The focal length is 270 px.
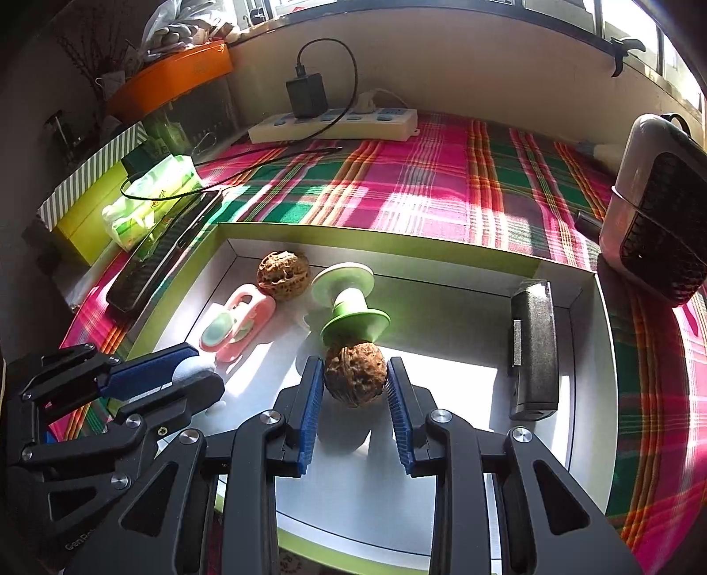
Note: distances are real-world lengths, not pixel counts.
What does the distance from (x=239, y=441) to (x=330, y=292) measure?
0.087m

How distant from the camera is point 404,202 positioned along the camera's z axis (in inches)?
8.30

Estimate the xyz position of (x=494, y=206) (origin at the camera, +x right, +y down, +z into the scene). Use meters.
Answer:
(0.121, -0.076, 0.198)

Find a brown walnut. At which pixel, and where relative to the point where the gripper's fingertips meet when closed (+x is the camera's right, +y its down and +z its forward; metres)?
[355,373], offset (0.001, -0.005, -0.022)

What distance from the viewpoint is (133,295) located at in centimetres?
18.7

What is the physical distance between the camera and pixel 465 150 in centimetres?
26.9

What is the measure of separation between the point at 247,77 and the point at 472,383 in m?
0.614

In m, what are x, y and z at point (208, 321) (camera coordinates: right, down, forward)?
(-0.097, 0.017, 0.166)

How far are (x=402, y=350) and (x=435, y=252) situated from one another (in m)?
0.054

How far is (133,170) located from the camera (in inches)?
12.51

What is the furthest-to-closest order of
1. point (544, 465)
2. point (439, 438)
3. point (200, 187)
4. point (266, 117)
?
point (266, 117)
point (200, 187)
point (439, 438)
point (544, 465)

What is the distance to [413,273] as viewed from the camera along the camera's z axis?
0.503 feet

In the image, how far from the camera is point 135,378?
0.098 m

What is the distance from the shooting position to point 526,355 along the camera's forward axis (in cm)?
10.0

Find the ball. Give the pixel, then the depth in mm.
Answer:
(188, 368), 110 mm

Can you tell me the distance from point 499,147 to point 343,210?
0.237 m

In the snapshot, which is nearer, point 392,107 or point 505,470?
point 505,470

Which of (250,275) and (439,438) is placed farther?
(250,275)

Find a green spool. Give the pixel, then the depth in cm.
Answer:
[349, 305], 12.5 cm

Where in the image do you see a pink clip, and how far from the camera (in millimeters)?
(236, 323), 139 millimeters

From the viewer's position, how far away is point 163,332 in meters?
0.140
